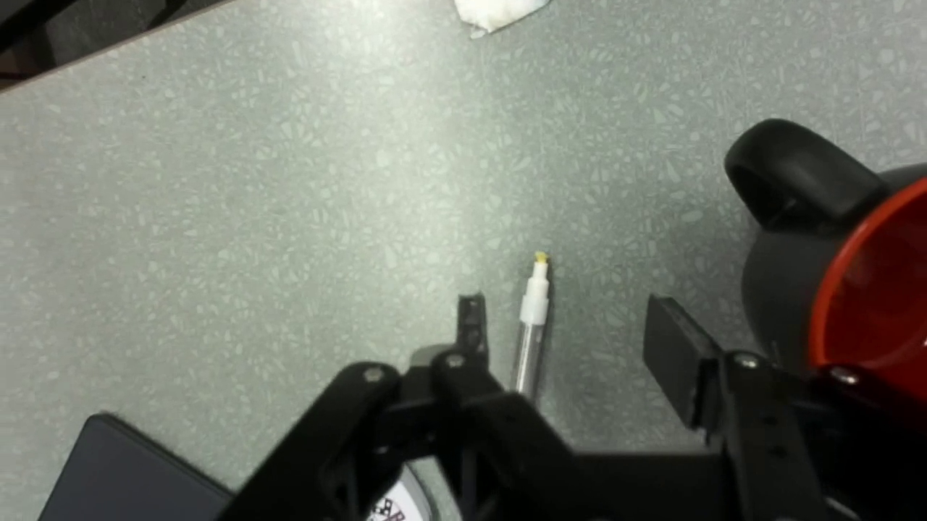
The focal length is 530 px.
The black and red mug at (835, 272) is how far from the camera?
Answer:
13.5 cm
